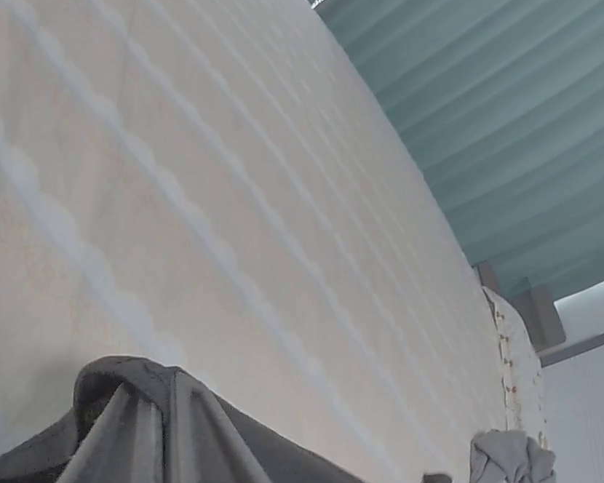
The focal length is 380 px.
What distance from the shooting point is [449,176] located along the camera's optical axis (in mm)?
1577

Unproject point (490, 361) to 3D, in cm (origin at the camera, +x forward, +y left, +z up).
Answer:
(109.3, -55.1, -33.9)

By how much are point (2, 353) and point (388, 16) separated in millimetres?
1504

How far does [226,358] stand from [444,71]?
144.7cm

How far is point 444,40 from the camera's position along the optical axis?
1292 mm

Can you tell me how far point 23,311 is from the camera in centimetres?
12.0

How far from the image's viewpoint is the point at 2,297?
0.374 feet

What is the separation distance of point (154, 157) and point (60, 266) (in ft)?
0.331

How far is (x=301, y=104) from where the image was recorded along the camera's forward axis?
1.634 feet

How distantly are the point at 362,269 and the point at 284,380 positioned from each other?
0.215 metres

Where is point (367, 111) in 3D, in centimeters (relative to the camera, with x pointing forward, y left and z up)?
(89.4, -16.6, 29.7)

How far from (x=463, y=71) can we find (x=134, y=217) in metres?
1.475

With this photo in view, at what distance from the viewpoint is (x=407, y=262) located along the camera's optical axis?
0.632 m

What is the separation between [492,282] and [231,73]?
167.2 centimetres

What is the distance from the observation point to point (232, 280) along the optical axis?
9.54 inches

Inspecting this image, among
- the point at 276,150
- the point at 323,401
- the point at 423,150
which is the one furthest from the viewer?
the point at 423,150

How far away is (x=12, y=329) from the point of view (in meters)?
0.114

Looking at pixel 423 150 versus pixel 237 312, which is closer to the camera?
pixel 237 312

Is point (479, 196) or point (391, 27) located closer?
point (391, 27)

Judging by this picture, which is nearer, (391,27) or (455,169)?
(391,27)

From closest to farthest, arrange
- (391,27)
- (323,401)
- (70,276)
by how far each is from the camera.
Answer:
(70,276), (323,401), (391,27)

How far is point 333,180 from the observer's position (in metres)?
0.479

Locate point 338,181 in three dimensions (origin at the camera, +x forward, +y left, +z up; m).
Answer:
(0.492, -0.047, 0.074)
